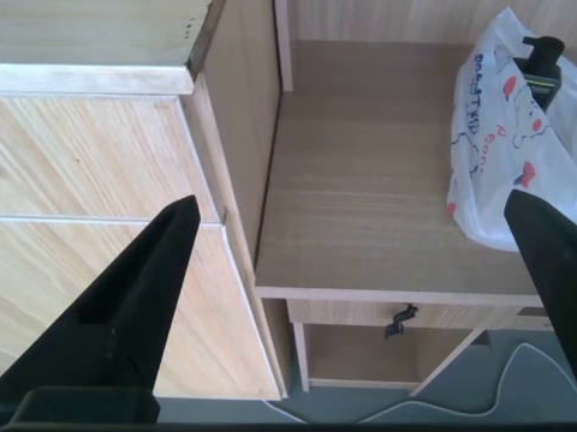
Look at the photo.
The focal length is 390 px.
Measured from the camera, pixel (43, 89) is 23.5 cm away.
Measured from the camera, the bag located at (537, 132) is 36.1 cm away.
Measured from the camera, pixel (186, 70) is 21.1 cm away.
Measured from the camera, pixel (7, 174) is 30.5 cm away.
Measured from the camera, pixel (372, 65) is 63.5 cm away.
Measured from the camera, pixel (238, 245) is 38.4 cm away.
